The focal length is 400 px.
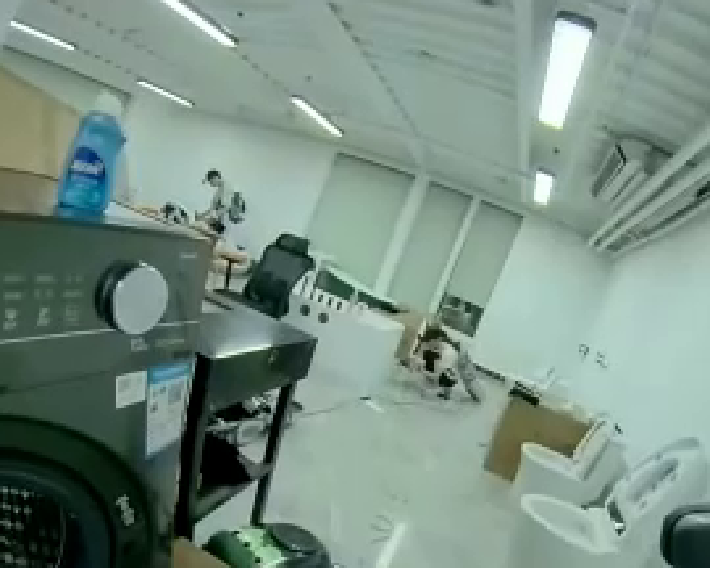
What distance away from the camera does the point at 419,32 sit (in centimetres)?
286.6

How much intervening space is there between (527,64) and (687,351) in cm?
199.2

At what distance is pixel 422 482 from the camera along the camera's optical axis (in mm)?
2053

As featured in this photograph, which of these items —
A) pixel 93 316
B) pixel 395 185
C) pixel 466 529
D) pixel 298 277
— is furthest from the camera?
pixel 395 185

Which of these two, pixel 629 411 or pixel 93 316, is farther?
pixel 629 411

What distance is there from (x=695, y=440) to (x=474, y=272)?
3599mm

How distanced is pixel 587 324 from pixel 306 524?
4037 millimetres

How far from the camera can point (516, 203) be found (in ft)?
15.19

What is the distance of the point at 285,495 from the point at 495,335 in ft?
11.39

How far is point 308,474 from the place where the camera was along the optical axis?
185.2 centimetres

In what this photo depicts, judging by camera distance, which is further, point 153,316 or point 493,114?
point 493,114

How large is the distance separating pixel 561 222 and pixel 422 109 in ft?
6.75

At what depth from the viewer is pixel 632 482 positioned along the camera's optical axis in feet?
4.21

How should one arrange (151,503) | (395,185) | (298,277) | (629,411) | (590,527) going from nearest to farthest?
(151,503), (590,527), (629,411), (298,277), (395,185)

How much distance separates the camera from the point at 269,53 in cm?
419.6

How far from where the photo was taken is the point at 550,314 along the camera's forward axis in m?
4.31

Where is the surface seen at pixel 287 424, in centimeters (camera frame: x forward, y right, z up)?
(231.0, -42.4, -81.6)

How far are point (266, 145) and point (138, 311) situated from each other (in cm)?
547.4

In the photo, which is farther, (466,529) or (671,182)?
(671,182)

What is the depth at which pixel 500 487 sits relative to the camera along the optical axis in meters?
2.19

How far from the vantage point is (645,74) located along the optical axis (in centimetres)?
190.1

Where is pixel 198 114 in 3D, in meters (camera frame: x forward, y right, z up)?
(5.759, -2.232, 2.422)

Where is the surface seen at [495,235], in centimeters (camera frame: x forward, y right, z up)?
(464.5, 164.4, 63.4)
